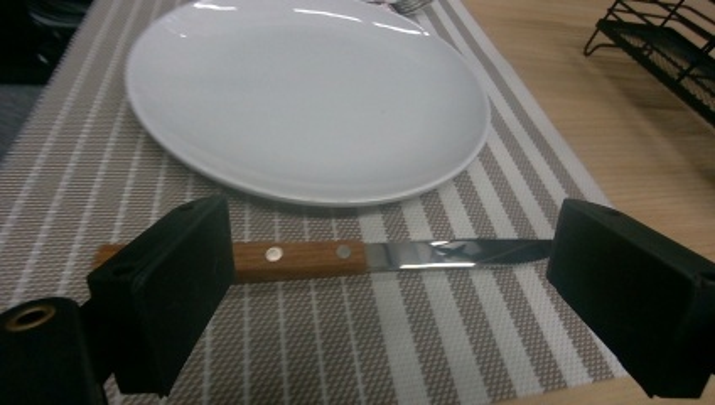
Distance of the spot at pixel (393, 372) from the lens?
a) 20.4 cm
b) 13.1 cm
b)
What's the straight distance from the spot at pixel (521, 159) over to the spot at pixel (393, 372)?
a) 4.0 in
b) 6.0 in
b)
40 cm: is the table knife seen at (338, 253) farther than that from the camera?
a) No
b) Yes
a)
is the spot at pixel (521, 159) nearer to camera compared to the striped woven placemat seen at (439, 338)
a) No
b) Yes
a)
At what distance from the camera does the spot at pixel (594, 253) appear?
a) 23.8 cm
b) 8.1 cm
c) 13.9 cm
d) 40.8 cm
b)
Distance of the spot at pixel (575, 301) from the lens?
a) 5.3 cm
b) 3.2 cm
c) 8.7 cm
c)
